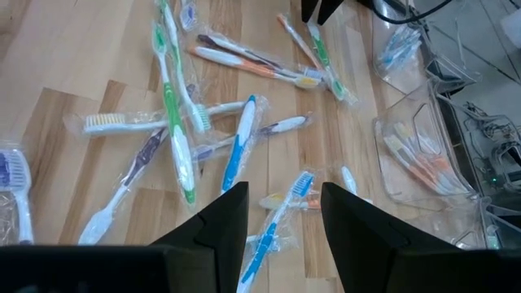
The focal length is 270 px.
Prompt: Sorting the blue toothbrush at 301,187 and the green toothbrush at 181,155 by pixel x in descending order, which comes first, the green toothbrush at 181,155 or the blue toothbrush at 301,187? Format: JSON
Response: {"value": "the blue toothbrush"}

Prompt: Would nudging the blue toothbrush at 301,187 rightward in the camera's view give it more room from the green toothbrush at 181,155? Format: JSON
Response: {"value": "yes"}

